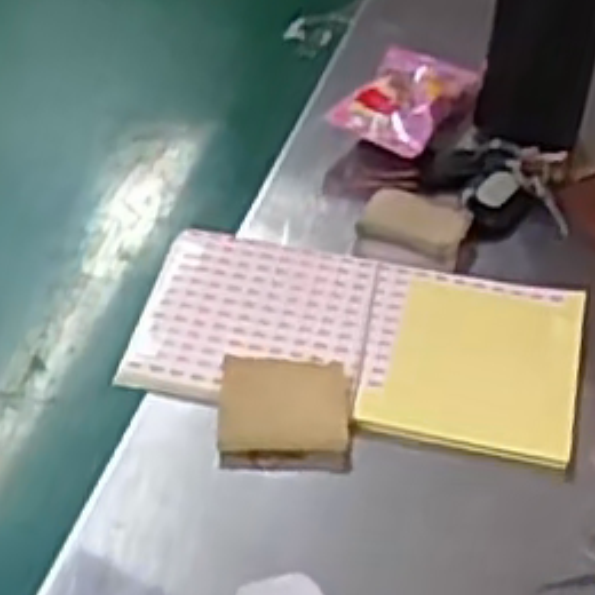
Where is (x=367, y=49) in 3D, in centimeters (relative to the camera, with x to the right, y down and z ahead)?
(4.3, -15.0, 84.7)

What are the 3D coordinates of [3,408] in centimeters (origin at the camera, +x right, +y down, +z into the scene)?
(-13.9, 5.3, 66.0)

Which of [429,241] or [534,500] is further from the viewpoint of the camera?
[429,241]

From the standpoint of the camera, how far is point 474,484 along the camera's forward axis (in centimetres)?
61.1

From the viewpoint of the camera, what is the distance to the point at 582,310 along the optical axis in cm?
69.0

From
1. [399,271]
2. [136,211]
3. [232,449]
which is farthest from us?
[136,211]

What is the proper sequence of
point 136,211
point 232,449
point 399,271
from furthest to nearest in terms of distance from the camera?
point 136,211 > point 399,271 > point 232,449

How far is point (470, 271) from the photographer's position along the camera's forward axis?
0.712m

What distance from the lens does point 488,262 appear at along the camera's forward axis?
0.712 meters

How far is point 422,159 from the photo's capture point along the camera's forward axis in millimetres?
776

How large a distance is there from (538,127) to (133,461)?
37.5 cm

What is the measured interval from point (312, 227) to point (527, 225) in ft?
0.411

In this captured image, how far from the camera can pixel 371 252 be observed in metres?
0.714

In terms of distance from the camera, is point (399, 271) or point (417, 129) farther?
point (417, 129)

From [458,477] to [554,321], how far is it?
0.383 feet

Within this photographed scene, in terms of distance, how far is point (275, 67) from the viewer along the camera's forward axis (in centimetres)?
92.0

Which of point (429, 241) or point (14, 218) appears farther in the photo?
point (14, 218)

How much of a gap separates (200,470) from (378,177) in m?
0.254

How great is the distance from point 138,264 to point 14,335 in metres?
0.078

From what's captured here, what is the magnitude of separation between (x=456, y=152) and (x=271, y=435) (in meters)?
0.267

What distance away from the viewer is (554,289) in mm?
697

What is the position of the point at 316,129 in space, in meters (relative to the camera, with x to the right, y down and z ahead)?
(0.011, -0.094, 0.786)

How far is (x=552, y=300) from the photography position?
695 mm
